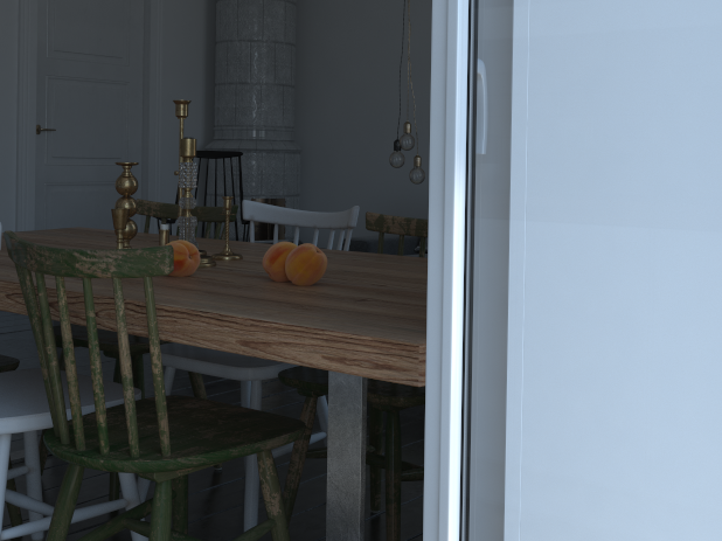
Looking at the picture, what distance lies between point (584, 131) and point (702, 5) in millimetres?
2803

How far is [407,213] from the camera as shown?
24.2 feet

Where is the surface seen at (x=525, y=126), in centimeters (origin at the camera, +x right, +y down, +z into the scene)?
(264, -231, 1635)

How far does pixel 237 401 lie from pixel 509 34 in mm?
13082

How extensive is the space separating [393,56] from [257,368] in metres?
5.05

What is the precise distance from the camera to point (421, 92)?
7.22 m

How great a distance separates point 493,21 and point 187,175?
47.2 ft

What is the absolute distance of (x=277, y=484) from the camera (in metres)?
2.13

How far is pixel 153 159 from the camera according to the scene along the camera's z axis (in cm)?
753

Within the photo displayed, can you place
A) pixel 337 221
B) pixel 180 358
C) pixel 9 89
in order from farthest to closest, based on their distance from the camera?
pixel 9 89, pixel 337 221, pixel 180 358

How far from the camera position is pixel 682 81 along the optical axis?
16.3 meters

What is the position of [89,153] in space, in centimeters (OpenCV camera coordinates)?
(-189, -82, 720)

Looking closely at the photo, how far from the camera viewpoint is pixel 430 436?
1.32 metres

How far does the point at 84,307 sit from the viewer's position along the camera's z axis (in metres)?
1.96

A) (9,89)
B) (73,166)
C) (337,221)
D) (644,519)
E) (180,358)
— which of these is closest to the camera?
(180,358)

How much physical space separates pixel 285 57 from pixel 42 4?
5.77 ft

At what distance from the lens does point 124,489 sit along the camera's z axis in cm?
238

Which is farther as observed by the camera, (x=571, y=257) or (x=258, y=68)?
(x=571, y=257)

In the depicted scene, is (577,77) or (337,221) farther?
(577,77)

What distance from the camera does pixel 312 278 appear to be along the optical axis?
2123mm

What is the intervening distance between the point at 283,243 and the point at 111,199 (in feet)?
17.9

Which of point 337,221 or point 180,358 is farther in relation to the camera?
point 337,221

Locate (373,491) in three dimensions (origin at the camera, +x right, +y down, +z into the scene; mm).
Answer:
(36, 598, 2885)
